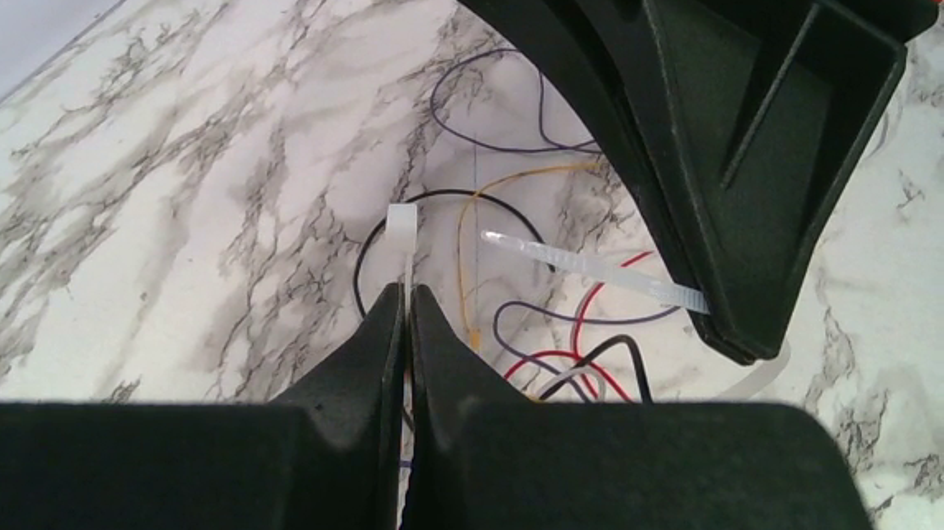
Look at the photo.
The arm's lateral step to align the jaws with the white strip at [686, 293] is 6.5 centimeters to the right.
